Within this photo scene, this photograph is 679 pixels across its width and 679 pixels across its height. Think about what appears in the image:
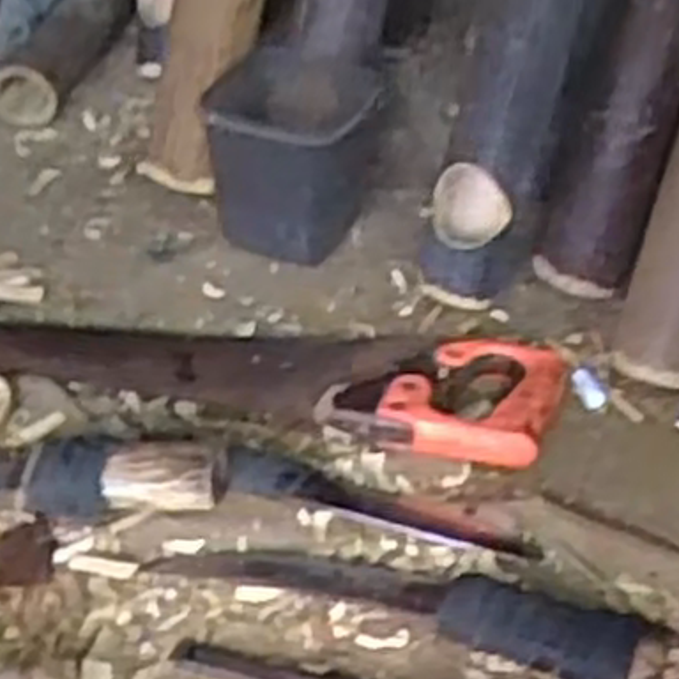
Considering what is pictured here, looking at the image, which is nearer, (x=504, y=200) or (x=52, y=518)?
(x=52, y=518)

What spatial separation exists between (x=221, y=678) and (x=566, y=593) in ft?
0.664

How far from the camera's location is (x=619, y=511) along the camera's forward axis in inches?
32.70

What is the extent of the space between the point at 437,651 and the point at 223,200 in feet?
1.308

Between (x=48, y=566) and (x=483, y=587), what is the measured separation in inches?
9.68

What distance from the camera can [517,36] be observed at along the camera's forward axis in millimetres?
902

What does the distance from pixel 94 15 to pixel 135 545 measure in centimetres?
63.2

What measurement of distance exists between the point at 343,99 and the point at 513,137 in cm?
16.1

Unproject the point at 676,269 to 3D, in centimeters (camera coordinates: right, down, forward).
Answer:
(22.5, -4.7, 87.4)

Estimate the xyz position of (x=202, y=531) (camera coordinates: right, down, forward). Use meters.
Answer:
(-0.080, 0.114, 0.792)

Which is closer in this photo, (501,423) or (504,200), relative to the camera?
(501,423)

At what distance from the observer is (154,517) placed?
0.792 meters

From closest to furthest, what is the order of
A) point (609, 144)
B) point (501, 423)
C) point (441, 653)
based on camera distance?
point (441, 653)
point (501, 423)
point (609, 144)

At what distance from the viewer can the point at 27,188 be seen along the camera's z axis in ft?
3.570

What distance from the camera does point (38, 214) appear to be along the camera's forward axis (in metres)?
1.065

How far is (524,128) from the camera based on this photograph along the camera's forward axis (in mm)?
928

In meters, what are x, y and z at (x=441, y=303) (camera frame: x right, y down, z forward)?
(0.076, -0.027, 0.985)

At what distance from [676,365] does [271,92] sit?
363mm

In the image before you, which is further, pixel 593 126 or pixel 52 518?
pixel 593 126

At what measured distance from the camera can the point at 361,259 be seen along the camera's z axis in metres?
1.020

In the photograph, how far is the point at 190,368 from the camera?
0.911m

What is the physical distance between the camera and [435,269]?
96.8 centimetres

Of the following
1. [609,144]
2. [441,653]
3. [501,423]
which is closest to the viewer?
[441,653]
